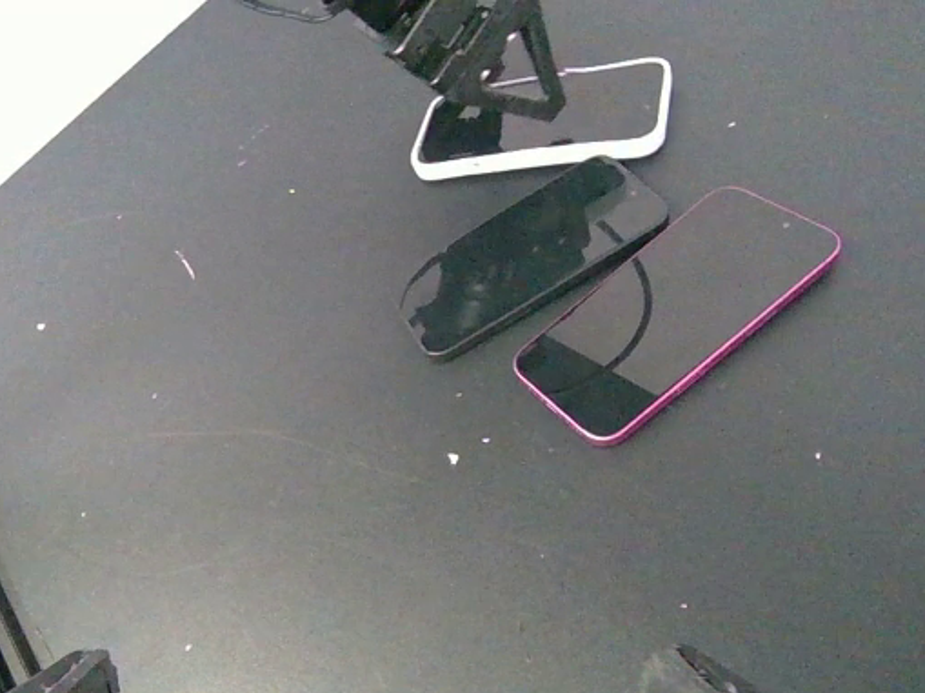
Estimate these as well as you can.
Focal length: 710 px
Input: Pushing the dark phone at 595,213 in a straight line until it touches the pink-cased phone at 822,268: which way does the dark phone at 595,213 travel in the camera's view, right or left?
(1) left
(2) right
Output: (2) right
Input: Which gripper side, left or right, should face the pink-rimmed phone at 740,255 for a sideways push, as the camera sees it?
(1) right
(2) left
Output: (1) right
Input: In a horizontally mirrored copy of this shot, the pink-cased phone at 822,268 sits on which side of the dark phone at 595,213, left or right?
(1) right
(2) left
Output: (2) left
